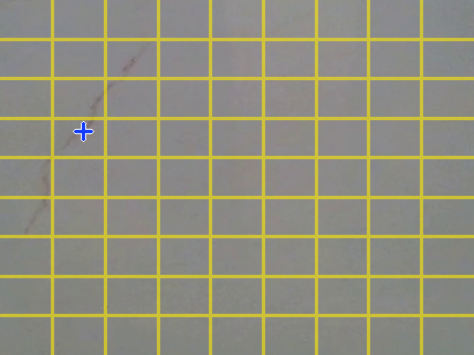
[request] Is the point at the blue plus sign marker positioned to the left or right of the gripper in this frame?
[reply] Left.
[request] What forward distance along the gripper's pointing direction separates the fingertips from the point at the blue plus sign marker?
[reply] 0.134 meters.
